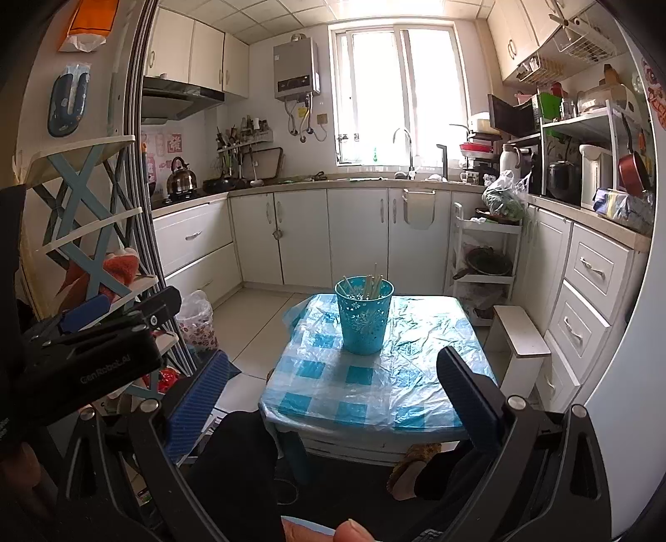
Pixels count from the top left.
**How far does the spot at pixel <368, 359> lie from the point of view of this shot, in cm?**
58.7 cm

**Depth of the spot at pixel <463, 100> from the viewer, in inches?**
58.1 in

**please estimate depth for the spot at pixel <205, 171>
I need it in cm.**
204.3 cm

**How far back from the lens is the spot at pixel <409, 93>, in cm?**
158.3 cm

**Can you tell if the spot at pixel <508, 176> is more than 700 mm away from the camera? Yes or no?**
yes

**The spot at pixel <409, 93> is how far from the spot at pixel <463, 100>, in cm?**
44.4 cm

